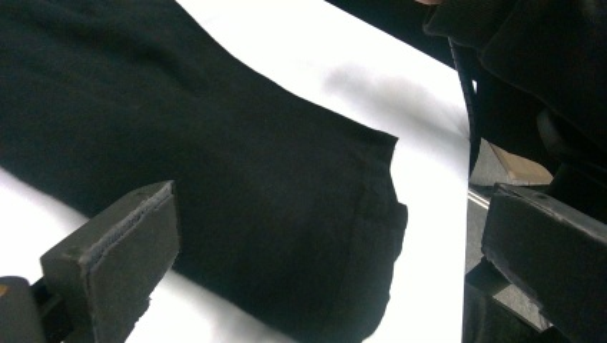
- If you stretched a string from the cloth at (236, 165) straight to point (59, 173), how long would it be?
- 9.2 cm
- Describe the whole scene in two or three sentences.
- A dark green piece of fabric, possibly a garment, lies on a bright white surface between the two dark jaws of a gripper. At the upper right, beyond the edge of the surface, someone in dark clothing is partly visible, with a thin dark cord hanging down. Part of the floor can be seen below.
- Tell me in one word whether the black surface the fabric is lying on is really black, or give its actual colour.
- White
